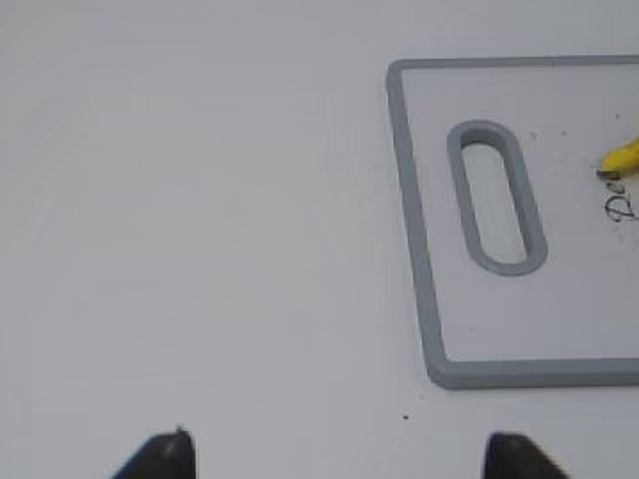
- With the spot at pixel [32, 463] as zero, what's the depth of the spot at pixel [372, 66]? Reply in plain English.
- The extra depth of the spot at pixel [372, 66] over the spot at pixel [32, 463] is 177 millimeters.
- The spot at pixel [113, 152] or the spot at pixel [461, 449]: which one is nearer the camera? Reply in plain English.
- Comparing the spot at pixel [113, 152] and the spot at pixel [461, 449], the smaller distance from the camera belongs to the spot at pixel [461, 449].
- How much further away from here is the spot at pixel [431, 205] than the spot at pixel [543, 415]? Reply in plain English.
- Relative to the spot at pixel [543, 415], the spot at pixel [431, 205] is further back by 76 millimeters.
